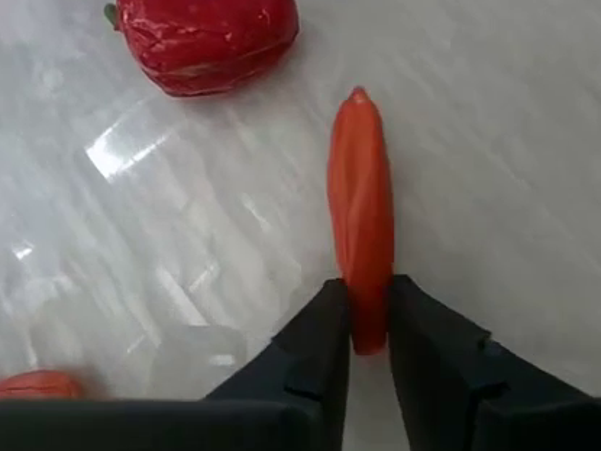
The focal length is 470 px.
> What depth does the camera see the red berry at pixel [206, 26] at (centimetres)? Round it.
10 cm.
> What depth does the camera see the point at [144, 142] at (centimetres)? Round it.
12 cm.
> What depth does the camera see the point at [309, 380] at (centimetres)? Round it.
6 cm.
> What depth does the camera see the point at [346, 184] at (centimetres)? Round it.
10 cm.
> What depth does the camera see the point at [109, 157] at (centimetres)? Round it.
12 cm.
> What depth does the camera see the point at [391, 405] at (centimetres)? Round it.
10 cm.
